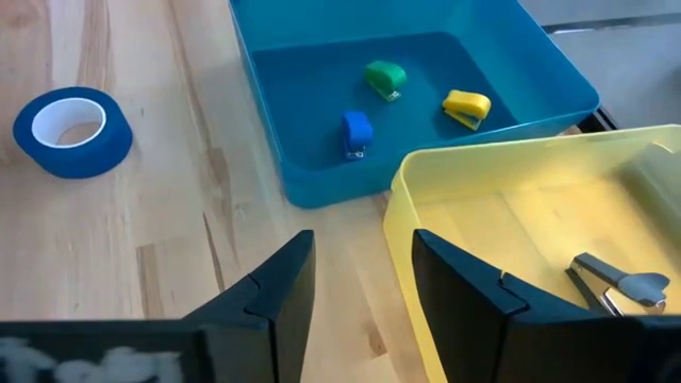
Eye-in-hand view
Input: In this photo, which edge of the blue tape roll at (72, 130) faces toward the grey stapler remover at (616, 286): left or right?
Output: right
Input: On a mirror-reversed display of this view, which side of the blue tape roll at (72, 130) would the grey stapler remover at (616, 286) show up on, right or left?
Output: left
